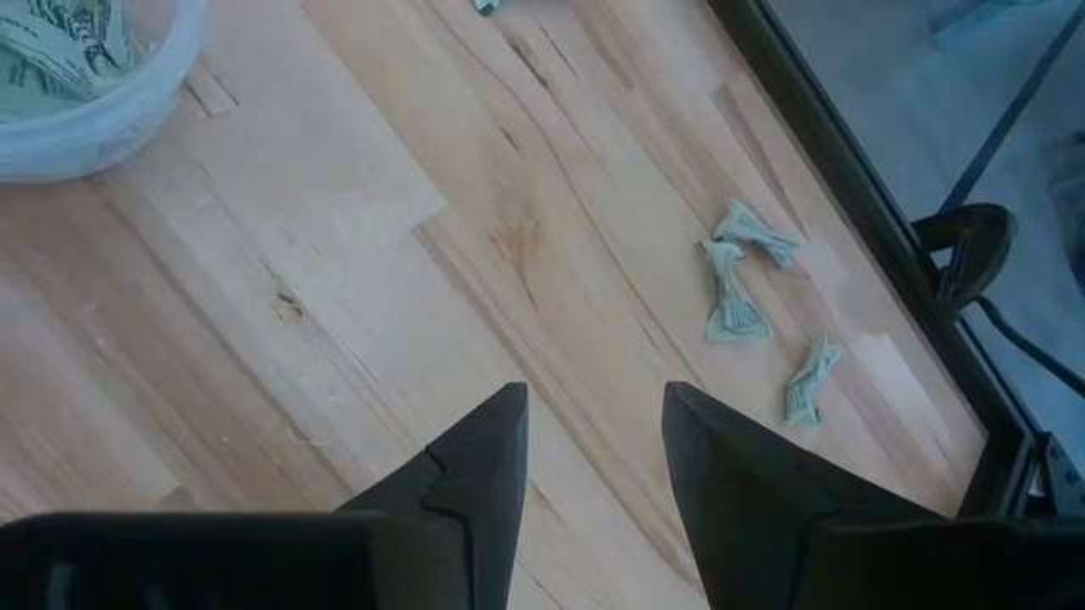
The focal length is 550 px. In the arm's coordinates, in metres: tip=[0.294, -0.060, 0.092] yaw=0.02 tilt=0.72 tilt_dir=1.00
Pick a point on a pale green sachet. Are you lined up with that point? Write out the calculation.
Pale green sachet: at (736, 322)
Spot straight below the gripper: (444, 414)
Gap right in the picture: about 0.147 m
Gap up in the picture: about 0.047 m
Picture right, in the arm's axes = (cos(yaw), sin(yaw)) = (cos(0.02), sin(0.02)) = (1.000, 0.020)
Picture up, in the arm's axes = (-sin(yaw), cos(yaw)) = (-0.020, 1.000)
Move = gap right * picture right + gap up * picture up = 0.147 * (1.000, 0.020) + 0.047 * (-0.020, 1.000) = (0.146, 0.050) m
Goal = tip + move = (0.294, -0.060) + (0.146, 0.050) = (0.440, -0.010) m
Distance to move = sqrt(0.146^2 + 0.050^2) = 0.154 m
Lined up (within 0.02 m)? 0.154 >= 0.02, so no
